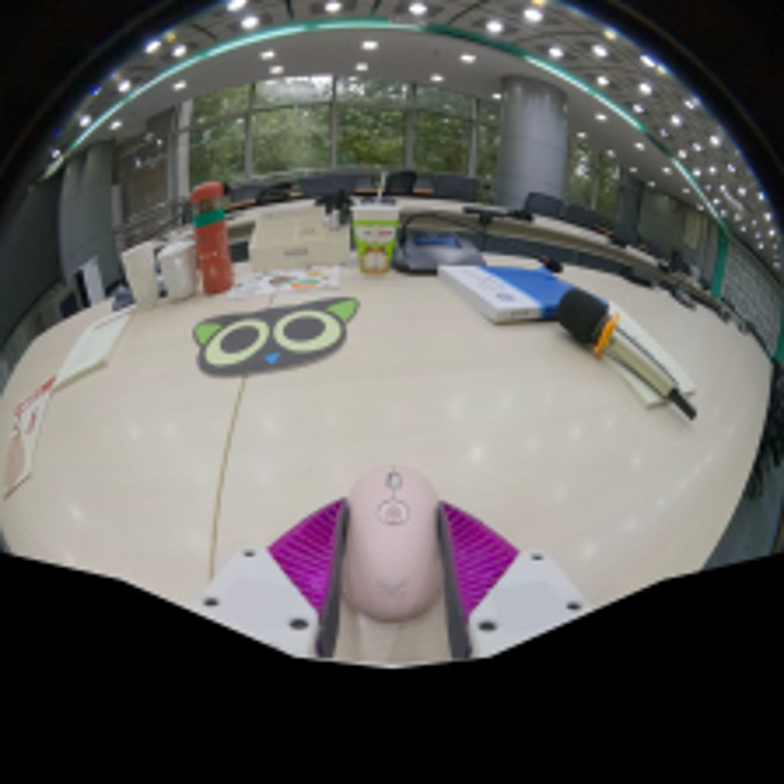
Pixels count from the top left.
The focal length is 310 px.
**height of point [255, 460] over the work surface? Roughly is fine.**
0 centimetres

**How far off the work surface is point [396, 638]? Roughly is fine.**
3 centimetres

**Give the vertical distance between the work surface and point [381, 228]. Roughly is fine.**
10 centimetres

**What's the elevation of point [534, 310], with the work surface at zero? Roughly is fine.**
2 centimetres

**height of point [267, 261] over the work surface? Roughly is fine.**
2 centimetres

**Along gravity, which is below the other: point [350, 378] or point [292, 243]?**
point [350, 378]

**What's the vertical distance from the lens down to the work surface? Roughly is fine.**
19 centimetres

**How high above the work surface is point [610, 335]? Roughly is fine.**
5 centimetres

